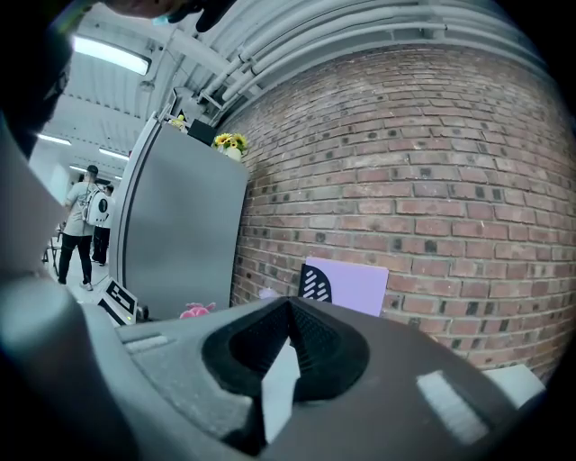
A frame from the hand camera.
Q1. depth from camera for the point at (383,288)
A1. 29.6 centimeters.

Q2. What is the depth value of the point at (206,265)?
A2. 57.0 centimeters.

Q3. Along the viewing direction, how far away is the point at (307,178)?
A3. 58.8 centimeters.

Q4. depth of the point at (266,106) relative to the point at (232,197), how much more
A4. 28.0 centimeters.

Q5. Find the depth of the point at (283,157).
A5. 70.4 centimeters.

Q6. Any idea how far the point at (266,106) is from the point at (383,288)?
A6. 146.0 centimeters.

